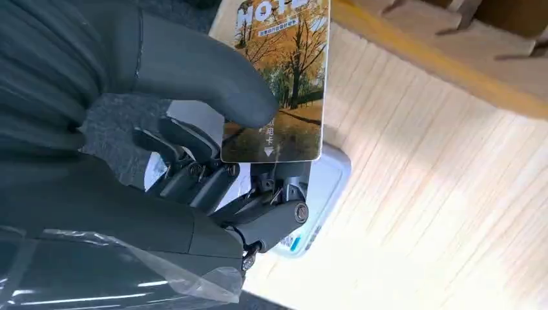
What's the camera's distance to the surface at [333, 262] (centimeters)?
Approx. 24.0 centimetres
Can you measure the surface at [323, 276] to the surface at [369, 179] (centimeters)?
Approx. 9.5 centimetres
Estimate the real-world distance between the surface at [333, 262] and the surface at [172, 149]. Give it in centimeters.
Approx. 16.7 centimetres
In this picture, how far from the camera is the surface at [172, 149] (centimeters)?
Approx. 15.6 centimetres
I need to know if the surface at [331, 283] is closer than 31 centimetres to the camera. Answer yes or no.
Yes
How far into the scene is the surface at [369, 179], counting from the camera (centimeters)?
Approx. 22.3 centimetres
